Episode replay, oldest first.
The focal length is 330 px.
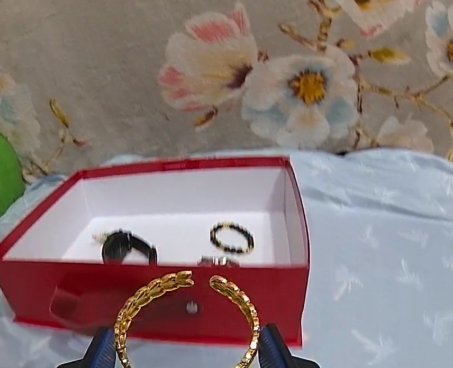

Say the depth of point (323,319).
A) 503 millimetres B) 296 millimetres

B)

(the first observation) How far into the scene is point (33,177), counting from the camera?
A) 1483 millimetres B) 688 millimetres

B)

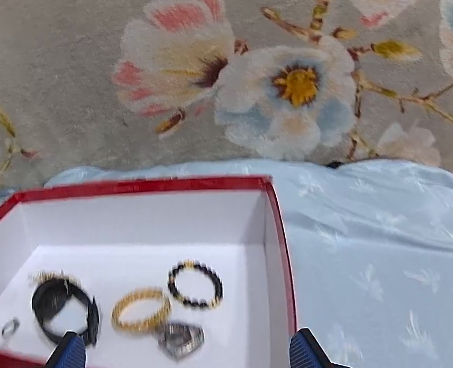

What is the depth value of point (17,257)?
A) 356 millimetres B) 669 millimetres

A)

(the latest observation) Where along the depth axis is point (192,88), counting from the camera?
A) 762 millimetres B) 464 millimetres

B)

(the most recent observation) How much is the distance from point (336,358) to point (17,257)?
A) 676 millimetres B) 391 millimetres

B)

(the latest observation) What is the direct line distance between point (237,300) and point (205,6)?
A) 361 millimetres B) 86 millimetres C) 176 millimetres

A)

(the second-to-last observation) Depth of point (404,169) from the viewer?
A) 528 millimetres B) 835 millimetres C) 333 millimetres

A)

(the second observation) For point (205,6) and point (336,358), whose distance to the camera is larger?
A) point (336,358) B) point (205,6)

B)

